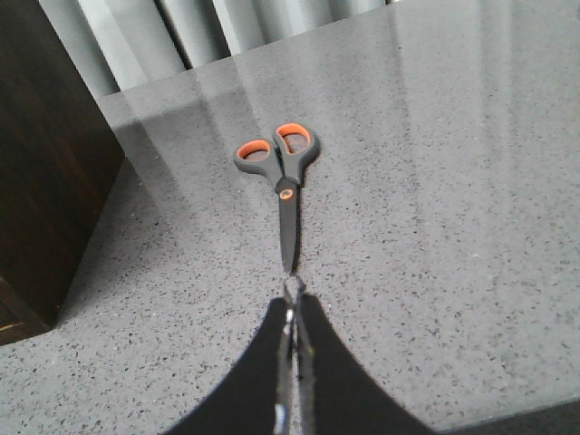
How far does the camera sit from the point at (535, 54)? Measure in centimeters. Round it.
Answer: ~43 centimeters
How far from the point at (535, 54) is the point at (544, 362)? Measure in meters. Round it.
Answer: ~0.34 meters
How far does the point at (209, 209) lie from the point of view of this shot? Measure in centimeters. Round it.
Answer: ~37 centimeters
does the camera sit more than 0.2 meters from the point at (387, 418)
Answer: nope
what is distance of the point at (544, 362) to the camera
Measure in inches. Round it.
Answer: ~8 inches
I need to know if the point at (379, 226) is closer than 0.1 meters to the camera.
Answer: nope
